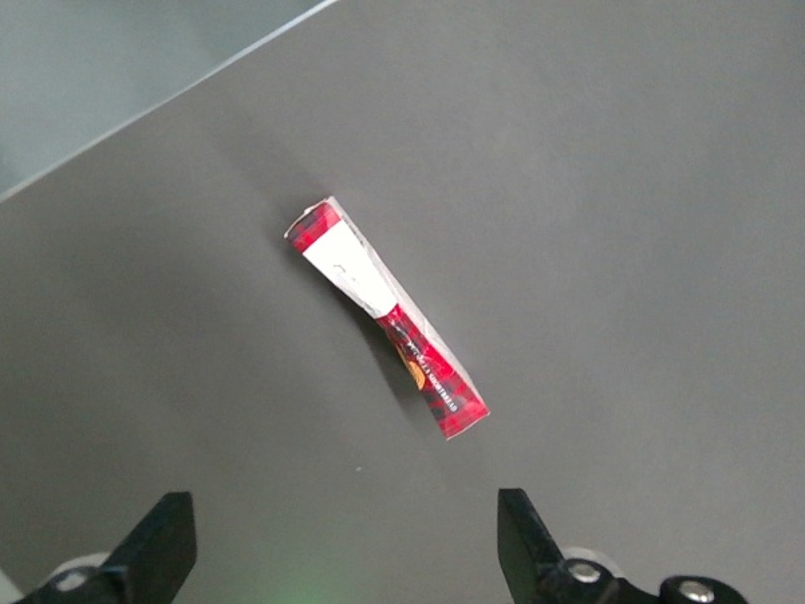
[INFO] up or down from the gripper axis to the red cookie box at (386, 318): Up.
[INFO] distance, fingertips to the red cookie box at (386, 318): 23.4 cm.
